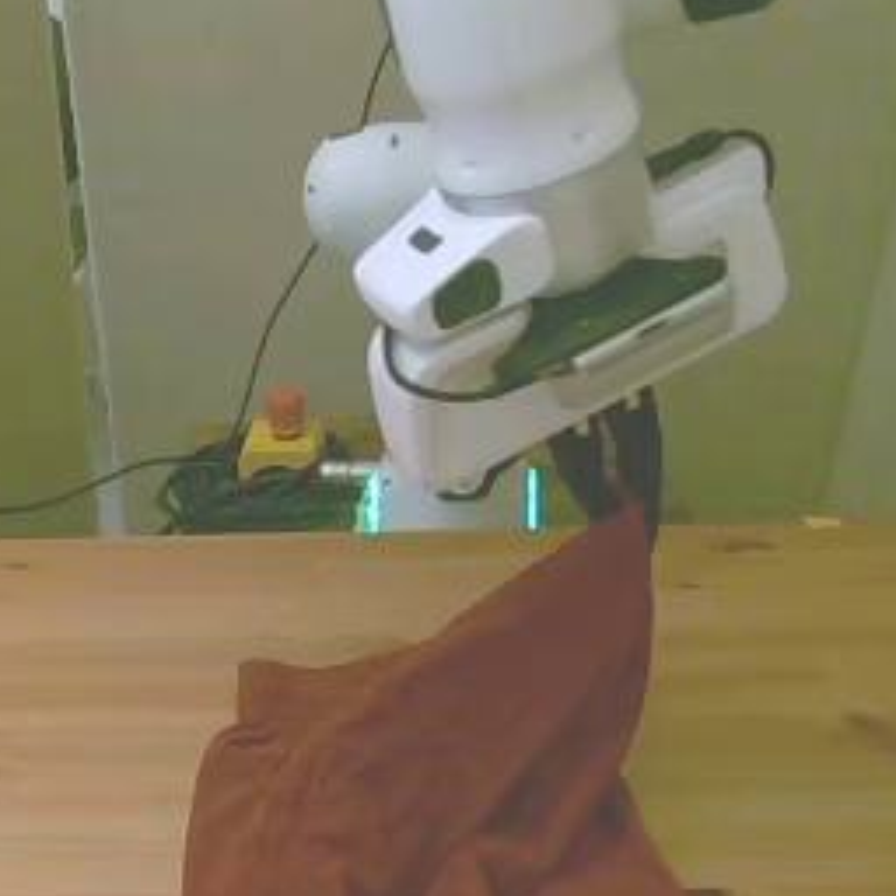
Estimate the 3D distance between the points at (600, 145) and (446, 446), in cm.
14.1
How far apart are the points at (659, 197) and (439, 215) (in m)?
0.10
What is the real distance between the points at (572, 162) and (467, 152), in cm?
4.2
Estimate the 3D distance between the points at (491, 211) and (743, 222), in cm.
13.0
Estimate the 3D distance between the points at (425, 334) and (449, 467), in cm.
7.4
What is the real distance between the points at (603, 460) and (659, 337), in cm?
6.3
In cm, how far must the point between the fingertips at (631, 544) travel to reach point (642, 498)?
3.4
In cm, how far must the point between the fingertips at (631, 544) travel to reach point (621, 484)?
4.7
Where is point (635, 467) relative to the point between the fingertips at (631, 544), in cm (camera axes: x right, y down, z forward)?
-0.9, -3.5, -3.8
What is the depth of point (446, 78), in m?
0.54
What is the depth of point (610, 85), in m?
0.55
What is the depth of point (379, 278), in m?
0.60
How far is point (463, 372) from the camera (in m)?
0.61
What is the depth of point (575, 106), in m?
0.54
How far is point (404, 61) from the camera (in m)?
0.55
